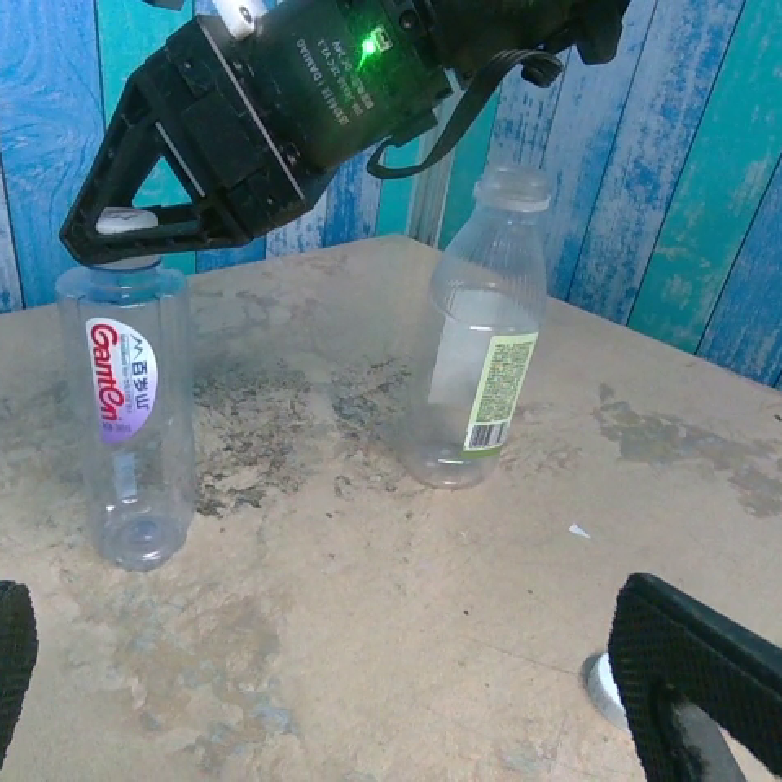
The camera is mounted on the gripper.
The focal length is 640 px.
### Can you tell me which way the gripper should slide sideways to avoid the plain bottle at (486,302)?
left

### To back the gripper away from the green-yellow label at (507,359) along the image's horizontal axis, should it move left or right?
left

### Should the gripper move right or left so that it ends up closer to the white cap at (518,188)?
right

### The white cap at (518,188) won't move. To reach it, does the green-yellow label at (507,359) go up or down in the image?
up

